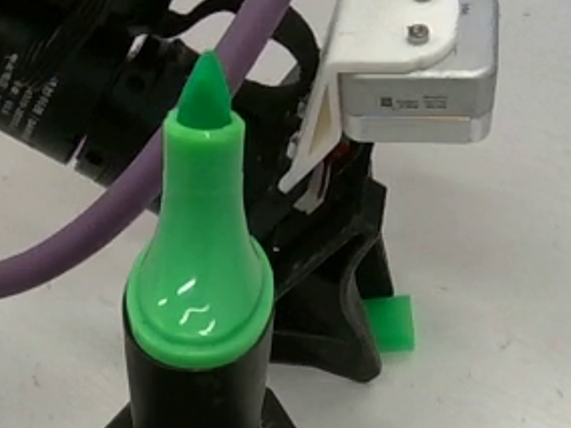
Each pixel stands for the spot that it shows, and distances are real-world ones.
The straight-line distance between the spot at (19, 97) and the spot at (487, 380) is 22 centimeters.
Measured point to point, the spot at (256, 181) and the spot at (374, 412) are 13 centimeters apart.
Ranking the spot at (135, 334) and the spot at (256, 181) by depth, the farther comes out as the spot at (256, 181).
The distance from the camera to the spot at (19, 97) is 25 centimeters.
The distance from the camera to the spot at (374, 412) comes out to 34 centimeters.
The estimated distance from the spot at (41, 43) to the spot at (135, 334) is 18 centimeters.
